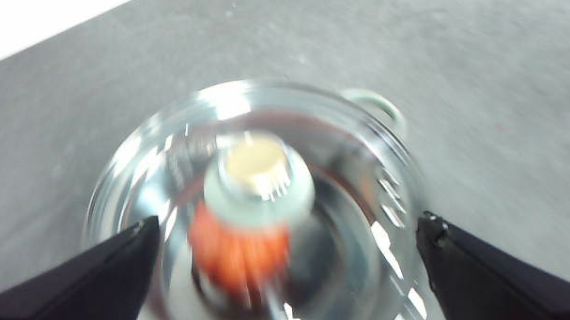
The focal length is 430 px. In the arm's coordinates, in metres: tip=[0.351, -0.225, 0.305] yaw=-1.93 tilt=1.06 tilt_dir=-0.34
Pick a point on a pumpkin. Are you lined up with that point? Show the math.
Pumpkin: at (239, 249)
Where the gripper would land if lowered straight down: below the image
Offset right in the image ~ -0.041 m
Offset up in the image ~ 0.072 m
Image right, in the arm's axes = (cos(yaw), sin(yaw)) = (cos(-1.93), sin(-1.93)) = (-0.352, -0.936)
Image up, in the arm's axes = (-sin(yaw), cos(yaw)) = (0.936, -0.352)
Move = offset right * image right + offset up * image up = -0.041 * (-0.352, -0.936) + 0.072 * (0.936, -0.352) = (0.082, 0.013) m
Target = tip + move = (0.351, -0.225) + (0.082, 0.013) = (0.433, -0.212) m
Length of the move = sqrt(0.082**2 + 0.013**2) = 0.083 m
Lined up (within 0.02 m)? 0.083 >= 0.02, so no
